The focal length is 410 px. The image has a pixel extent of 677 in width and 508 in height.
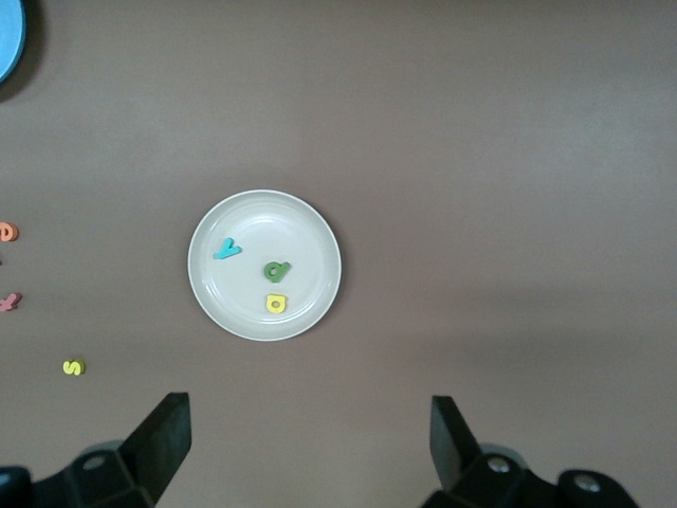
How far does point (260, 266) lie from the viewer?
0.547 meters

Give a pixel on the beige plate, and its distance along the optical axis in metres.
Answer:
[306,239], 0.540 metres

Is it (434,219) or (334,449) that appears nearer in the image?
(434,219)

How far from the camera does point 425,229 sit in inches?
21.33

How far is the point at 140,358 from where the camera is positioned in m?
0.574

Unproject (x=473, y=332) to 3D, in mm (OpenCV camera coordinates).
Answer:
(181, 106, 560)

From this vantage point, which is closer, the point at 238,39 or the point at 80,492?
the point at 80,492

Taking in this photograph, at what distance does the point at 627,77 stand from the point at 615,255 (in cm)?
22.7

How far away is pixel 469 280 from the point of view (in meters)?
0.551

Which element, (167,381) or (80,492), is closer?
(80,492)

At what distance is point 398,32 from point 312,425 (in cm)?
54.0

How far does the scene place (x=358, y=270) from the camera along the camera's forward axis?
55.0 cm

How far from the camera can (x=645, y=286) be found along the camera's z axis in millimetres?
549

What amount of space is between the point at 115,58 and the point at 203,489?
0.609 meters

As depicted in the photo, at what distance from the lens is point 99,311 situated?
0.564 meters

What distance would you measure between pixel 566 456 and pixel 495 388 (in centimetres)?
14.9

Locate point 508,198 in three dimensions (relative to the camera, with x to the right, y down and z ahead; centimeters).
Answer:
(21.9, -7.5, 53.5)

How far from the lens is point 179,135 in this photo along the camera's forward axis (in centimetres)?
52.9
